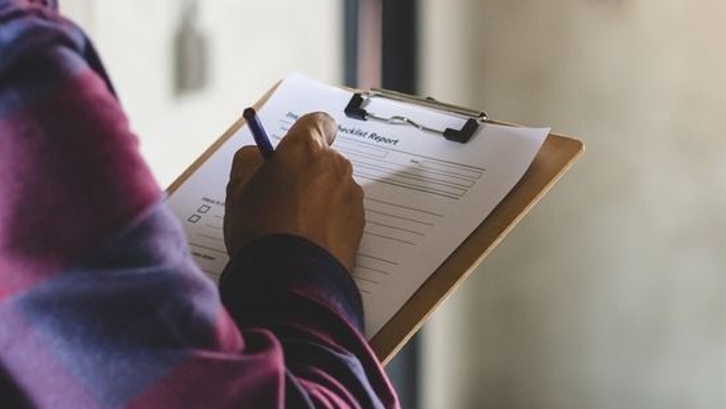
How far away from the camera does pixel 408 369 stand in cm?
329

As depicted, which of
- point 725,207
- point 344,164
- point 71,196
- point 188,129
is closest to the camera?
point 71,196

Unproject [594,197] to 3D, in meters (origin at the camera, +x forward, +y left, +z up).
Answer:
(3.51, -0.53, 0.02)

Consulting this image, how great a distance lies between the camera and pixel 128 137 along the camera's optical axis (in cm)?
62

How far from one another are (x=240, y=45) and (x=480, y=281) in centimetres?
143

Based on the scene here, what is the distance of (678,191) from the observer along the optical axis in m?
3.48

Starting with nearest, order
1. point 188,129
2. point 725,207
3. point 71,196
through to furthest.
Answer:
point 71,196, point 188,129, point 725,207

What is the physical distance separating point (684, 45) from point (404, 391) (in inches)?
38.7

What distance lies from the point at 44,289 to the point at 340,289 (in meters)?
0.20

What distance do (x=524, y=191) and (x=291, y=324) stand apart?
0.22 meters

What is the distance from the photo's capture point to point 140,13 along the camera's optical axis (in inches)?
74.8

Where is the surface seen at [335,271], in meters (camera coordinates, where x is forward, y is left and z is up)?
(0.76, 0.01, -0.03)

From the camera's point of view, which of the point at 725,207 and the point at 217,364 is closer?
the point at 217,364

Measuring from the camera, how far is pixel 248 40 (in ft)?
7.65

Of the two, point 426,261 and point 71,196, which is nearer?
point 71,196

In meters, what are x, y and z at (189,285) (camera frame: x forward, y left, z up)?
(0.62, 0.07, -0.03)

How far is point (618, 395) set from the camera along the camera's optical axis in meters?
3.59

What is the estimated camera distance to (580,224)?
353 cm

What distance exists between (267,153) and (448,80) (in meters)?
2.51

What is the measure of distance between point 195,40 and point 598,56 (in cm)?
161

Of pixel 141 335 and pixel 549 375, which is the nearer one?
pixel 141 335

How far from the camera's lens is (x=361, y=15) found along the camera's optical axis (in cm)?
304

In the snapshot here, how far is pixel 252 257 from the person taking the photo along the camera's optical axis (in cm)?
76
